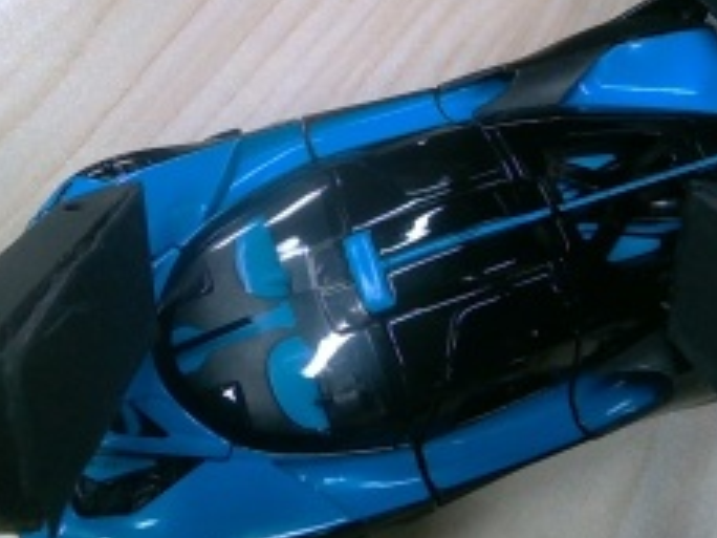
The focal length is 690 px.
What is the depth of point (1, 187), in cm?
13.3
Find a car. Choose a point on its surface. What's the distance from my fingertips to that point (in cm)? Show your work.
Where the fingertips would meet: pixel (401, 224), depth ≈ 11.4 cm
Car: pixel (413, 243), depth ≈ 9.7 cm
Forward = object depth − fingertip depth = 9.7 − 11.4 = -1.7 cm
Right of the fingertips ≈ 0.0 cm
Down from the fingertips ≈ 0.2 cm
Total distance = √(forward² + right² + down²) = √((-1.7)² + 0.0² + 0.2²) = 1.7 cm
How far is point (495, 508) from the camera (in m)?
0.115
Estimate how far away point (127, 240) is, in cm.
8.3
